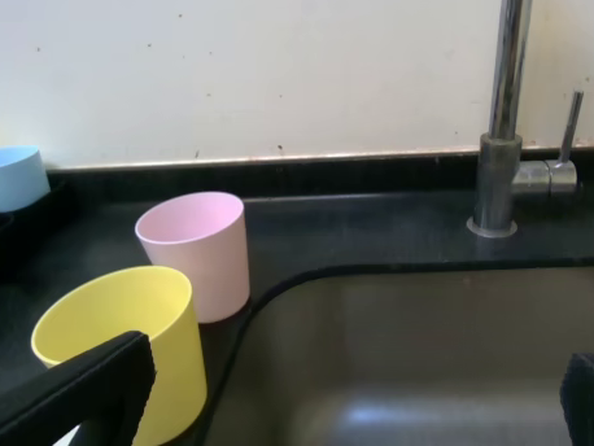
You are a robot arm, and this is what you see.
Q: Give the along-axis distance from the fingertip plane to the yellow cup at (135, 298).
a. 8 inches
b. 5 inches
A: b
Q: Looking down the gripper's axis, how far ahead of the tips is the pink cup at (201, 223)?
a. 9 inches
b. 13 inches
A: a
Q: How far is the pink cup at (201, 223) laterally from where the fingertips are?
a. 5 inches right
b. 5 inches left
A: b
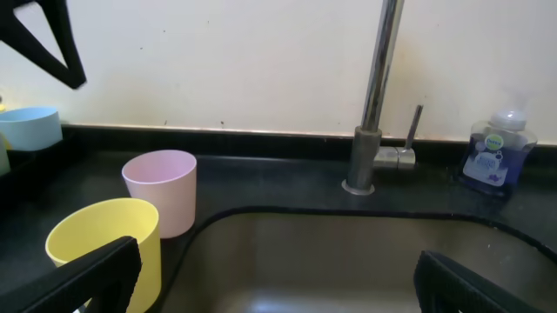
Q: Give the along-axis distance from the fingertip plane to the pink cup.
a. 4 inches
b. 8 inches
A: b
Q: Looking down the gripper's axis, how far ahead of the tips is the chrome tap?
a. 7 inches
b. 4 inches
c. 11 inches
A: c
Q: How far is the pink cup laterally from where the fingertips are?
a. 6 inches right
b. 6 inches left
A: b
